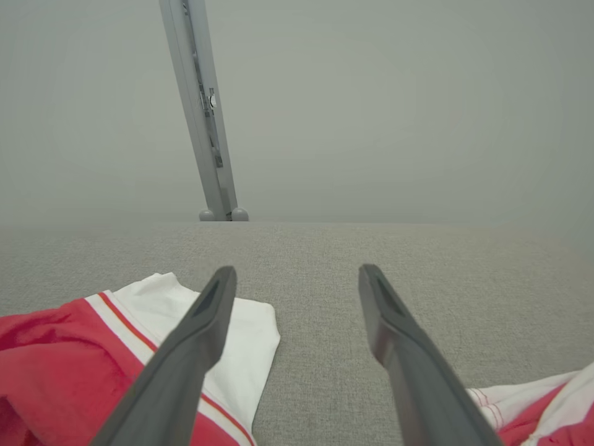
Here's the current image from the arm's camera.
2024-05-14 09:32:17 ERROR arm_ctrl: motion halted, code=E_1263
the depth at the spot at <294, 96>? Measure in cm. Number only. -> 60.4
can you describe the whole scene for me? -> two dark grey gripper fingers reach over a grey textured surface, with red and white fabric lying at the lower left and lower right. behind it is a plain pale grey backdrop, with a metal rail or post standing at the upper left.
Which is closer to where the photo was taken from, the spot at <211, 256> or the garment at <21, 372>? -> garment at <21, 372>
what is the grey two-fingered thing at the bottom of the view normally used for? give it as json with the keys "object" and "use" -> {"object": "gripper", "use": "grasping and holding things"}
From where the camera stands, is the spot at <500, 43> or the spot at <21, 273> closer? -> spot at <21, 273>
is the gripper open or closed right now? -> it's open, with a clear gap between the two fingers.
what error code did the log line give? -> E_1263
